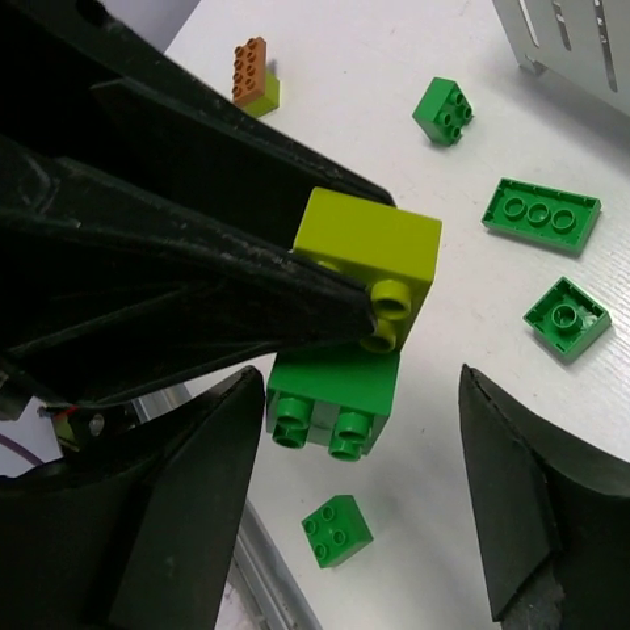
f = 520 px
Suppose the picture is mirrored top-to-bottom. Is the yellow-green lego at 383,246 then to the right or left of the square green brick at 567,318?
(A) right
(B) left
(B) left
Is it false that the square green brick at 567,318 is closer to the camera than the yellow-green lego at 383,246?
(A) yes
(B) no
(A) yes
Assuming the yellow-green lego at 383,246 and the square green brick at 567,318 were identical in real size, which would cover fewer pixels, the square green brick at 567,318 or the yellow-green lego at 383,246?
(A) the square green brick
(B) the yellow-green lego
(A) the square green brick
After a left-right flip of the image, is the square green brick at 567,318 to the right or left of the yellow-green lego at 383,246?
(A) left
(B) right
(A) left
